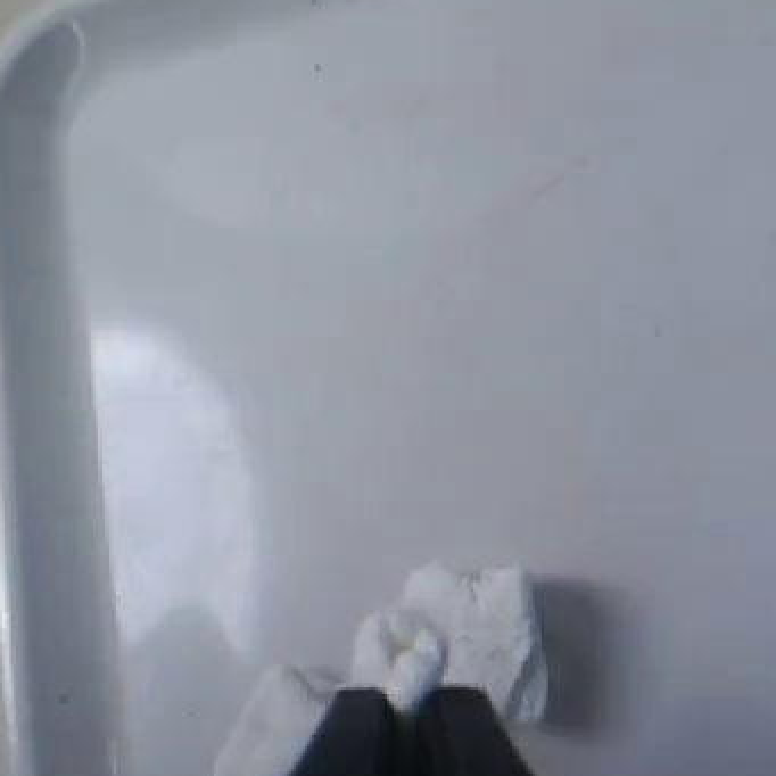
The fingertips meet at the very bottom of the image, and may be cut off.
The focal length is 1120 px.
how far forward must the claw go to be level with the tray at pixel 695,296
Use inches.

Around 3.7 inches forward.

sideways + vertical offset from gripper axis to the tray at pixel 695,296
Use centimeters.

It's 5.1 centimeters right and 3.1 centimeters up.

